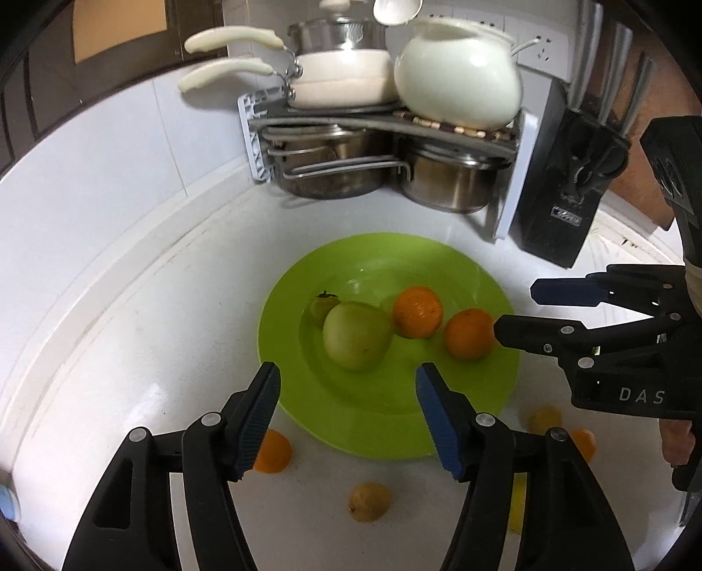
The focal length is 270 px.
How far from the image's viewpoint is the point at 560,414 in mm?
144

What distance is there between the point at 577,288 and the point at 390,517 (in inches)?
7.54

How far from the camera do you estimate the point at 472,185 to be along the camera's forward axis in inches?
12.26

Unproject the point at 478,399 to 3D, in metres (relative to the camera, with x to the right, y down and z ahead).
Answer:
(0.094, 0.073, 0.167)

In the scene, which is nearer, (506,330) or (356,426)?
(506,330)

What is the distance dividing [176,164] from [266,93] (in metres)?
0.182

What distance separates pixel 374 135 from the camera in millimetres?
319

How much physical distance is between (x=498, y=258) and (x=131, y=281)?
48.1 centimetres

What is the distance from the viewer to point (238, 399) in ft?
0.291

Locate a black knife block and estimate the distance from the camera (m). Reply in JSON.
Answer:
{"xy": [566, 188], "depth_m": 0.214}

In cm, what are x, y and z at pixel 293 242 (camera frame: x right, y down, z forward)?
(-6.5, -6.7, 31.6)

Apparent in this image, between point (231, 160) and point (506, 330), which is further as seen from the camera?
point (231, 160)

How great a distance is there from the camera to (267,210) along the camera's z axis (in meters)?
0.371

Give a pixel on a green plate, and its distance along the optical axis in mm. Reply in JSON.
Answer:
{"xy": [386, 245], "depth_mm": 278}

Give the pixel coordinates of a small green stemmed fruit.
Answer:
(322,307)

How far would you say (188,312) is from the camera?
25.2 cm

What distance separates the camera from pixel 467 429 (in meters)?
0.071

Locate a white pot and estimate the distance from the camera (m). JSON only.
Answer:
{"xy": [456, 83], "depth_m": 0.186}

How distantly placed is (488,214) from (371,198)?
0.586 feet

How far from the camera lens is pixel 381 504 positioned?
12.4cm

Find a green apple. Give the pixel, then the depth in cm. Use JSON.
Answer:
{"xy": [355, 336], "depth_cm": 17.4}

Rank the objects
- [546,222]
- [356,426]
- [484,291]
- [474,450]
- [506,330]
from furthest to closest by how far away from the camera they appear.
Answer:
[546,222]
[484,291]
[356,426]
[506,330]
[474,450]
